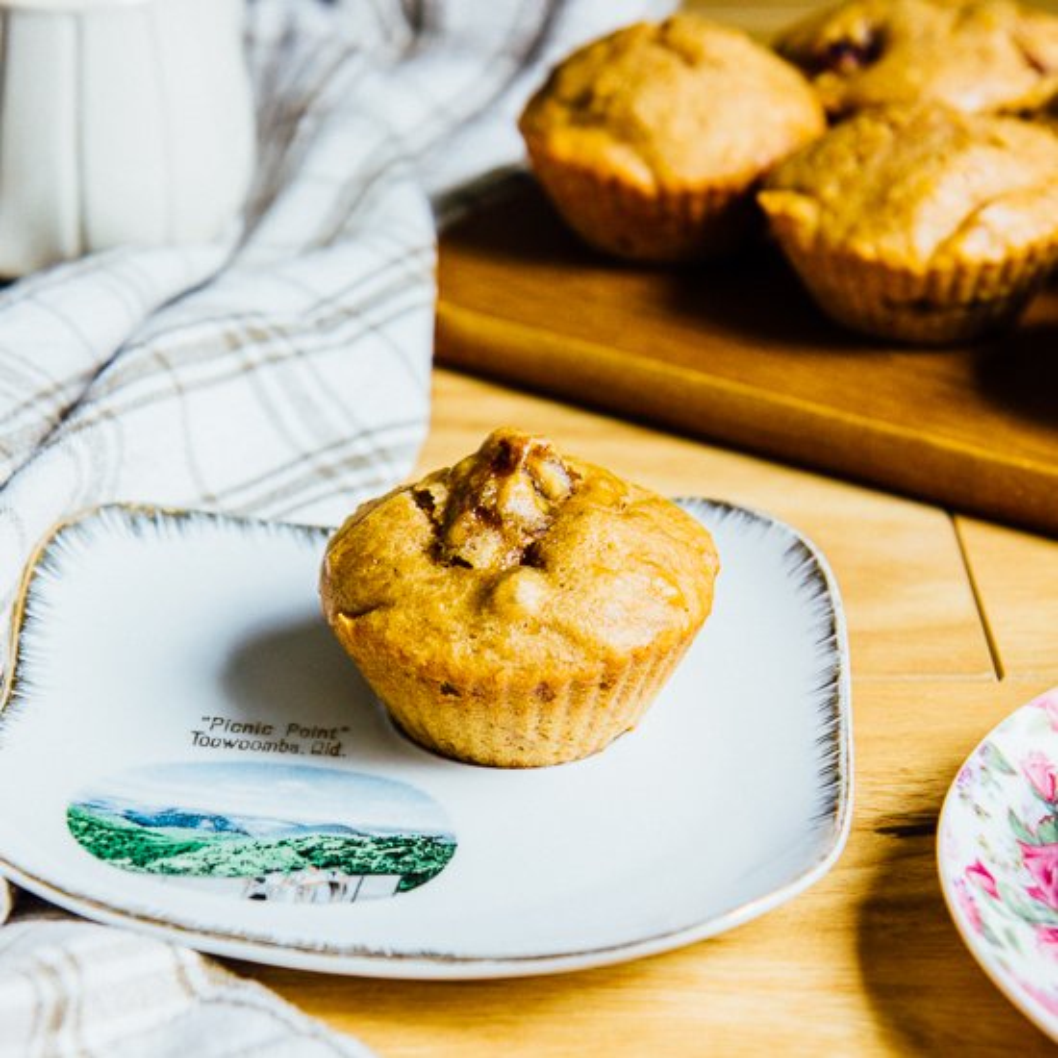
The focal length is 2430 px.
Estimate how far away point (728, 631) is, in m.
0.50
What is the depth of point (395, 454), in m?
0.59
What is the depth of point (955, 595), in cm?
54.4
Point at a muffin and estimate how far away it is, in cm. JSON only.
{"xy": [518, 603], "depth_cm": 45.0}
